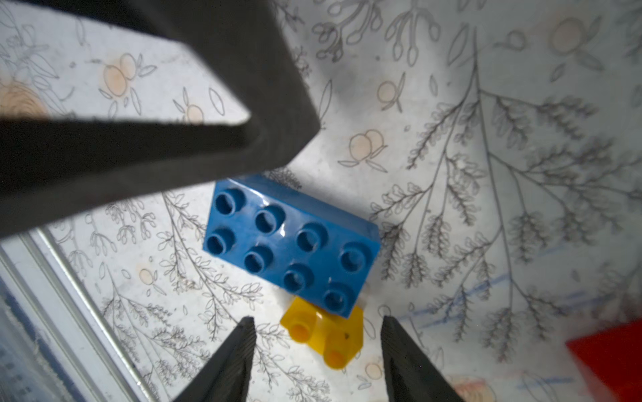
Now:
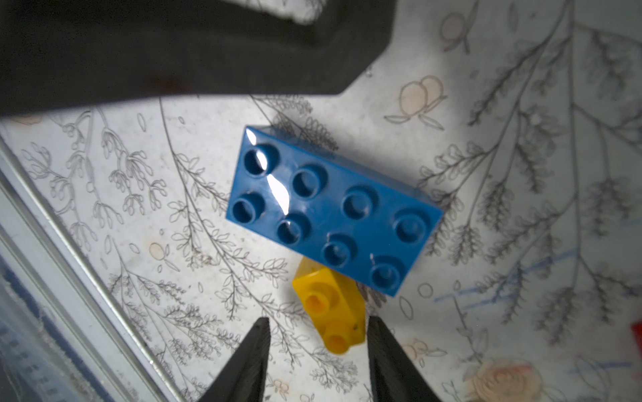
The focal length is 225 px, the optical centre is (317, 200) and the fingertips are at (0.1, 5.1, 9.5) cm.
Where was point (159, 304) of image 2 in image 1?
[148, 326]
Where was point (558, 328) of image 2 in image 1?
[503, 345]
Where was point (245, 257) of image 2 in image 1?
[225, 282]
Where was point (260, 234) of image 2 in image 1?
[232, 263]
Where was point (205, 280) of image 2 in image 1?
[189, 303]
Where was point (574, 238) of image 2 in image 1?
[505, 264]
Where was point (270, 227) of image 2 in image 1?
[239, 258]
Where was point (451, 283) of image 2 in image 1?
[406, 305]
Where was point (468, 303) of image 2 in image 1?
[423, 323]
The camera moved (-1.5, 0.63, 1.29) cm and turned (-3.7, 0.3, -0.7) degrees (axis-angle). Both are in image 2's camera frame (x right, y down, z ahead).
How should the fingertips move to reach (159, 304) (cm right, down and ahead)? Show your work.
Match in image 1: (148, 326)
Lens distortion: small
With the camera's turn undone = (148, 326) rotated by (3.7, -0.3, 0.7) degrees = (150, 306)
Parallax in x = 150 - 159 = -9 px, too small to triangulate
Depth ~ 12.6 cm
Right of the camera ~ -8.9 cm
Down from the camera ~ 5.4 cm
Offset = (right, down, depth) - fingertips = (-8.9, 5.4, 12.6) - (0.1, 5.1, 9.5) = (-9.0, 0.3, 3.1) cm
Between the fingers? no
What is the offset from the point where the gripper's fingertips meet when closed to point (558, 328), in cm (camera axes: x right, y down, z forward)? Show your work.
Match in image 1: (503, 345)
Lens distortion: small
With the camera's turn undone = (503, 345) rotated by (3.7, -0.3, 0.7) degrees = (492, 327)
Parallax in x = 492 - 558 = -66 px
Pixels from centre = 492 - 317 = 175 px
Depth = (focal length * move right - pixels from centre * move ahead) / parallax = (225 * (-1.5) - 175 * 1.29) / (-66) = (-337.5 - 225.75) / (-66) = -563.25 / (-66) = 8.5 cm
Right of the camera ~ 9.1 cm
Down from the camera ~ 4.5 cm
Offset = (right, down, depth) - fingertips = (9.1, 4.5, 8.5) - (0.1, 5.1, 9.5) = (9.0, -0.6, -1.0) cm
Between the fingers? no
